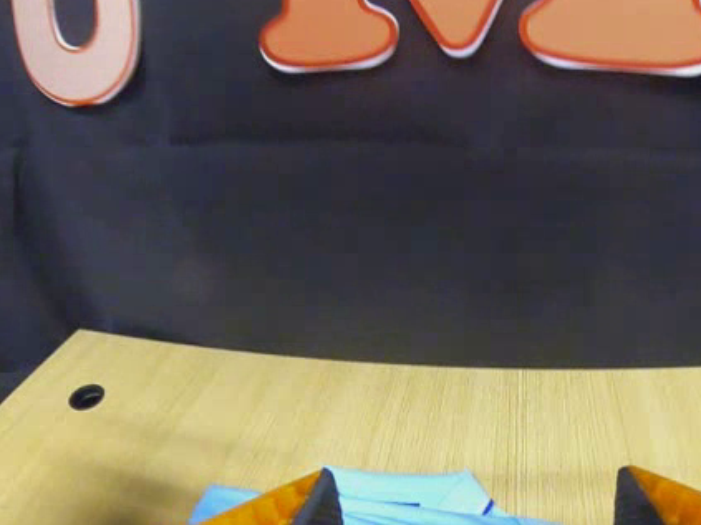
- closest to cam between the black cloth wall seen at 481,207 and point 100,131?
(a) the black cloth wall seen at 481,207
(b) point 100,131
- a
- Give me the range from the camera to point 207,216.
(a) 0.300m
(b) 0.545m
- b
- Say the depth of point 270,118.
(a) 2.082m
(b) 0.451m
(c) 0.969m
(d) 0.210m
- b
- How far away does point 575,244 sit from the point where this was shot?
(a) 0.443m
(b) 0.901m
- a
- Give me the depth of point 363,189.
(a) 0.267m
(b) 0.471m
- b
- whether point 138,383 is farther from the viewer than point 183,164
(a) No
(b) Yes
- b
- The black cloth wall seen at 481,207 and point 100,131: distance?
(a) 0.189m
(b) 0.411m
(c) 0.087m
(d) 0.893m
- b
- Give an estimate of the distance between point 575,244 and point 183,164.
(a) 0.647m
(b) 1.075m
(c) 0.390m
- c
